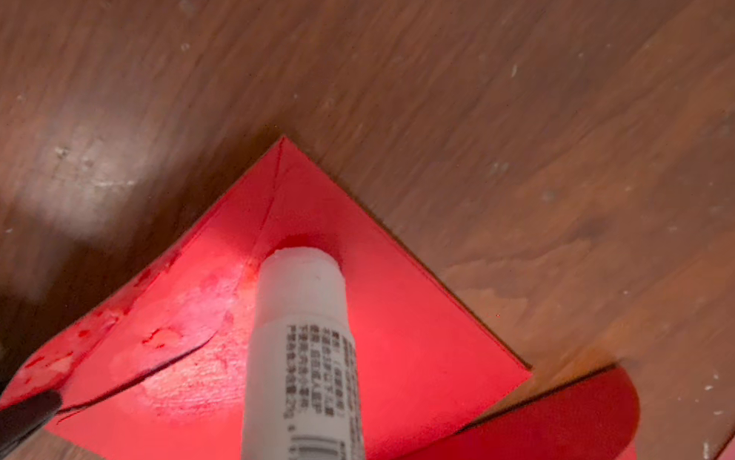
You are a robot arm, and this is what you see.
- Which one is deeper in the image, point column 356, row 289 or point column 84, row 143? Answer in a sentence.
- Measured from the camera, the farther of point column 84, row 143 and point column 356, row 289 is point column 356, row 289.
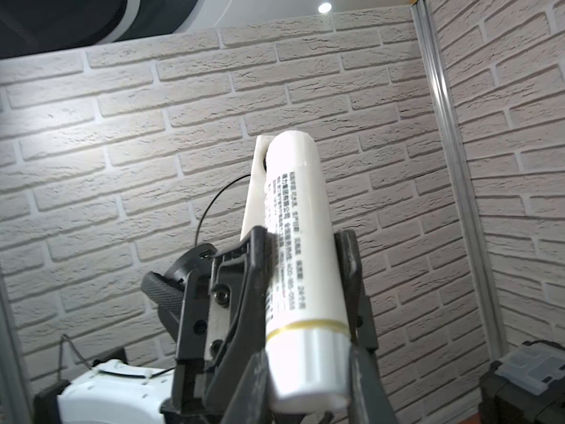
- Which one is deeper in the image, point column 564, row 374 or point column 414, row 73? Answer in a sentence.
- Measured from the camera, the farther of point column 414, row 73 and point column 564, row 374 is point column 414, row 73.
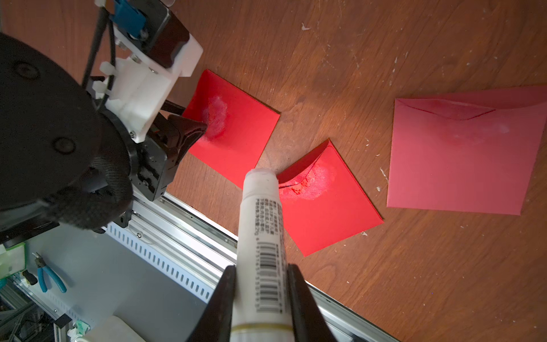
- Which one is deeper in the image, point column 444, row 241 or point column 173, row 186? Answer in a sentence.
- Measured from the camera, the farther of point column 173, row 186 and point column 444, row 241 is point column 173, row 186.
